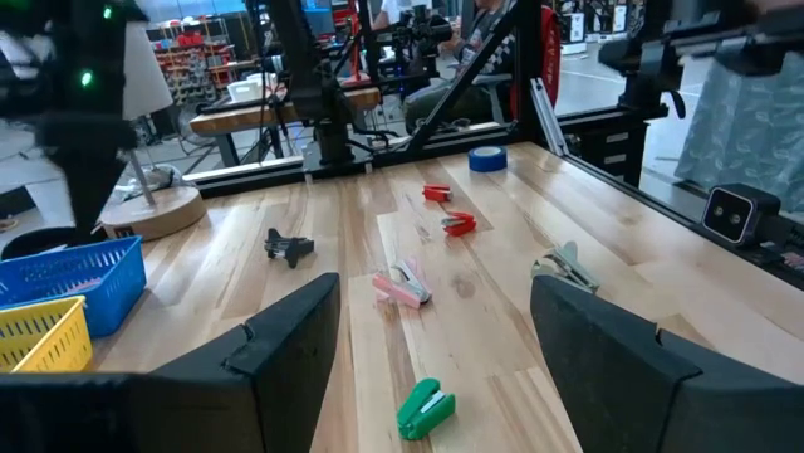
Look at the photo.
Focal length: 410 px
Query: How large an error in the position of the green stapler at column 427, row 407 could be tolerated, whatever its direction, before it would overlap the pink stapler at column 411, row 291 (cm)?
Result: 9.9 centimetres
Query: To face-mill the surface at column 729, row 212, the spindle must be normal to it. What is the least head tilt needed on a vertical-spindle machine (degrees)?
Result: 82°
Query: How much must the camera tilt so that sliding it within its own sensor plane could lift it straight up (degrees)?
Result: 27°
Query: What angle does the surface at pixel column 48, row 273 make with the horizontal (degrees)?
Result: 78°
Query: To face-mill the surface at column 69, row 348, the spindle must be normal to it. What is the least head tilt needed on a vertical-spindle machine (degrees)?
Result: 76°
